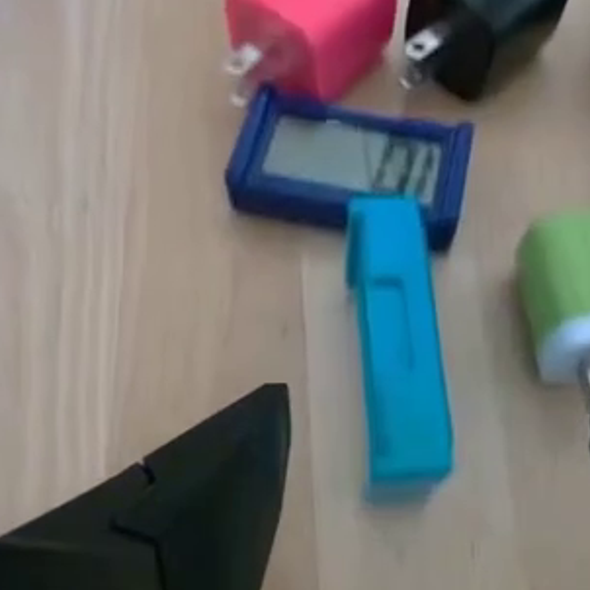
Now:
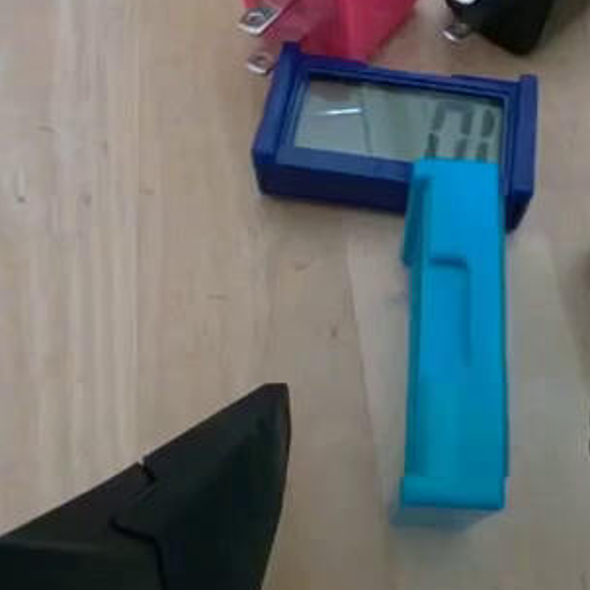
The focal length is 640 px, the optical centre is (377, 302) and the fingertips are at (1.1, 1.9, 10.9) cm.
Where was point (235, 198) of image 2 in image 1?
[210, 211]
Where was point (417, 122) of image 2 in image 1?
[368, 156]
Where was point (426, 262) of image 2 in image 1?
[369, 282]
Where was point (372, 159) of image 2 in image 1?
[328, 186]
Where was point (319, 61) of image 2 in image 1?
[288, 102]
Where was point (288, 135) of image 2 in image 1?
[257, 164]
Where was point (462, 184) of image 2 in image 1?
[392, 219]
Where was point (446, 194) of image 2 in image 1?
[379, 227]
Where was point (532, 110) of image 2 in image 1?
[466, 152]
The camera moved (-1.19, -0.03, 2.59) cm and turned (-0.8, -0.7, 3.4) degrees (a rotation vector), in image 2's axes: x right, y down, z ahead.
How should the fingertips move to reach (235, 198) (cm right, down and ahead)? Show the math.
In image 1: (210, 211)
Lens distortion: small
With the camera's turn undone = (210, 211) rotated by (0.8, 0.7, -3.4) degrees = (213, 212)
Shift in x = 213 - 235 = -22 px
Pixels from centre = 213 - 377 = -164 px
Depth = (focal length * move right - pixels from centre * move ahead) / shift = (640 * (-1.19) - (-164) * 2.59) / (-22) = (-761.6 - (-424.76)) / (-22) = -336.84 / (-22) = 15.3 cm
Right of the camera = (x - centre x) * depth / focal length = (235 - 377) * 15.3 / 640 = -3.4 cm
Down from the camera = (y - centre y) * depth / focal length = (198 - 302) * 15.3 / 640 = -2.5 cm
From the fingertips = (right, down, depth) - fingertips = (-3.4, -2.5, 15.3) - (1.1, 1.9, 10.9) = (-4.5, -4.4, 4.4) cm
Would the fingertips close on that exact spot? no
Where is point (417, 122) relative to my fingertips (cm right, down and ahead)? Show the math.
In image 1: (368, 156)
Lens distortion: small
With the camera's turn undone = (368, 156) rotated by (0.8, 0.7, -3.4) degrees = (367, 147)
Shift in x = 367 - 417 = -50 px
Pixels from centre = 367 - 377 = -10 px
Depth = (focal length * move right - pixels from centre * move ahead) / shift = (640 * (-1.19) - (-10) * 2.59) / (-50) = (-761.6 - (-25.9)) / (-50) = -735.7 / (-50) = 14.7 cm
Right of the camera = (x - centre x) * depth / focal length = (417 - 377) * 14.7 / 640 = 0.9 cm
Down from the camera = (y - centre y) * depth / focal length = (122 - 302) * 14.7 / 640 = -4.1 cm
From the fingertips = (right, down, depth) - fingertips = (0.9, -4.1, 14.7) - (1.1, 1.9, 10.9) = (-0.2, -6.0, 3.8) cm
Would the fingertips close on that exact spot? no
